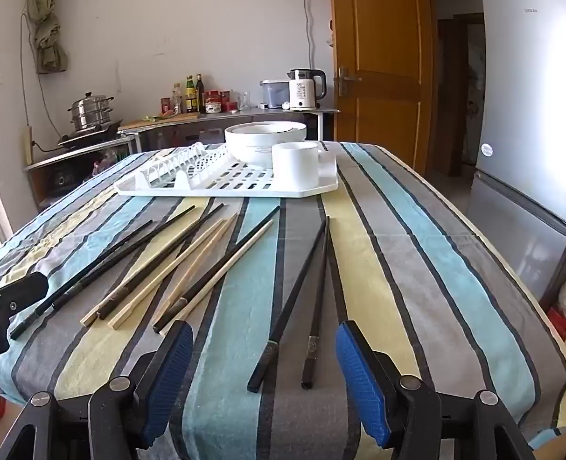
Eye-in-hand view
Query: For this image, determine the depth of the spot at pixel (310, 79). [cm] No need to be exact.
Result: 142 centimetres
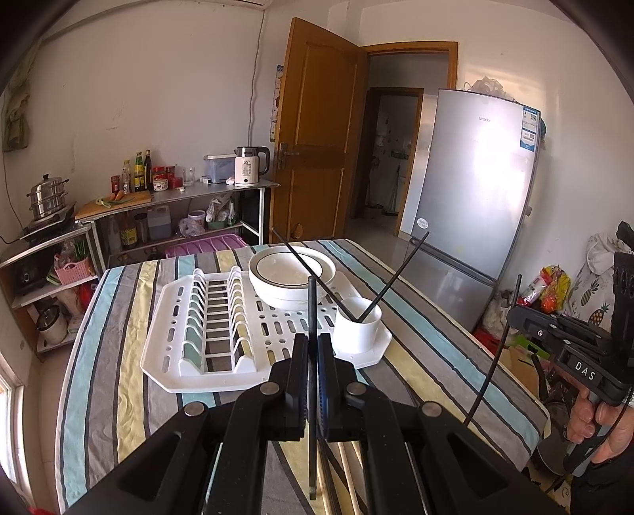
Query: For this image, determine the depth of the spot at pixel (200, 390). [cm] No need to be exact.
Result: 27 centimetres
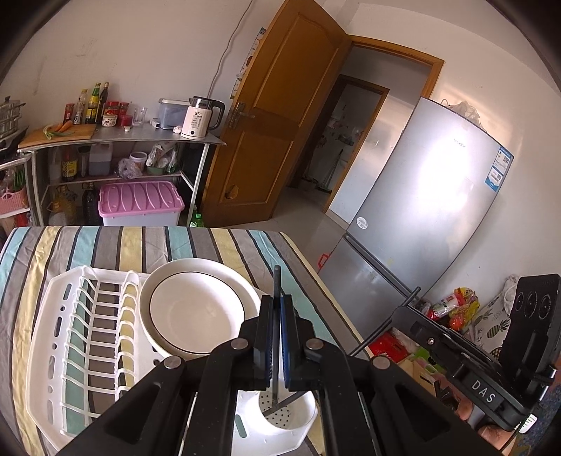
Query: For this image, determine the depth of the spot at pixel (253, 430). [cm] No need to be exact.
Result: 19 centimetres
